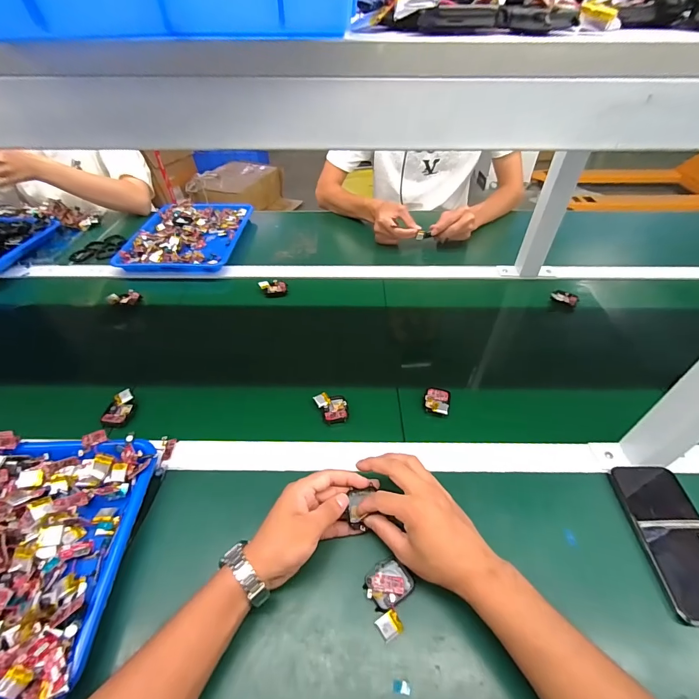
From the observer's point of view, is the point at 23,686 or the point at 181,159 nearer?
the point at 23,686

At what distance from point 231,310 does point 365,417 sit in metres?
0.93

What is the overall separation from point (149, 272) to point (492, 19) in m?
0.75

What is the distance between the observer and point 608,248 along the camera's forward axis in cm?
171.4

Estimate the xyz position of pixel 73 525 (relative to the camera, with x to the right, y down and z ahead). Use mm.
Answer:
(-300, 191, 393)

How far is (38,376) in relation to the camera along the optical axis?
1.05 meters

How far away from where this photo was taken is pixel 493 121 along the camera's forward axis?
0.23 meters

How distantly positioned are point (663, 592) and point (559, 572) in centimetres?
9.3

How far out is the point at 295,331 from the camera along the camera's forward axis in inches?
54.07

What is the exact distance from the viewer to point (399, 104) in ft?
0.75

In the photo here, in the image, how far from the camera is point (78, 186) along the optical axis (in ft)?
2.72

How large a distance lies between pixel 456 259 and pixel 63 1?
0.78 m

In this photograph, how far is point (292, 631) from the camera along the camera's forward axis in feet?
1.14

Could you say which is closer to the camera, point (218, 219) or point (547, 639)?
point (547, 639)

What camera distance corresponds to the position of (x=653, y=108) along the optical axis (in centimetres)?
22.1

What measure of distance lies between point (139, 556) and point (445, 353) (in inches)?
39.13

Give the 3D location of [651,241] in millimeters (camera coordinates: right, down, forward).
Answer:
(1252, -445, 1498)

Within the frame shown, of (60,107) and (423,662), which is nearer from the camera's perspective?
(60,107)

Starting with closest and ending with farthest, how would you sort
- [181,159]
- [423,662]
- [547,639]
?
[547,639]
[423,662]
[181,159]

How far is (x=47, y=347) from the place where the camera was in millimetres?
1069

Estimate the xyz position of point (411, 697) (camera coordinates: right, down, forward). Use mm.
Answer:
(54, 302, 314)

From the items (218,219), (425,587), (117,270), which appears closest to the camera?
(425,587)

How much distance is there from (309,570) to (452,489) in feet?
0.62
